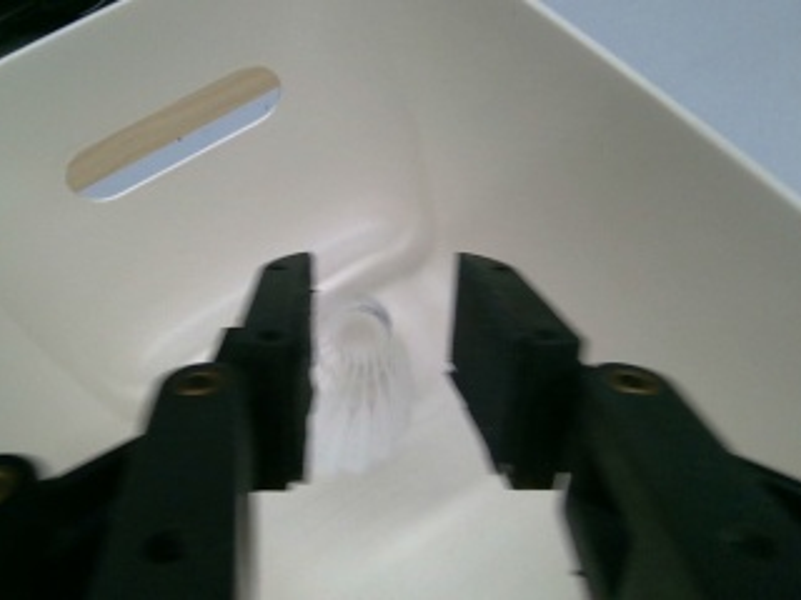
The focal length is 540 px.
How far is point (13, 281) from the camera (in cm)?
18.8
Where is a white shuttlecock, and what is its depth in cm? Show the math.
Pixel: (364, 386)
Opposite edges: (356, 471), (368, 301)
Apparent size = √((368 - 356)² + (471 - 301)²) = 170 px
True size ≈ 7.8 cm
Distance = focal length × true size / apparent size = 540 × 7.8 / 170 = 24.8 cm
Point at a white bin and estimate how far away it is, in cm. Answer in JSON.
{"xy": [464, 136], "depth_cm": 19.3}
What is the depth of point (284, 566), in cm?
21.5
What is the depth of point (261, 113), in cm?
21.3
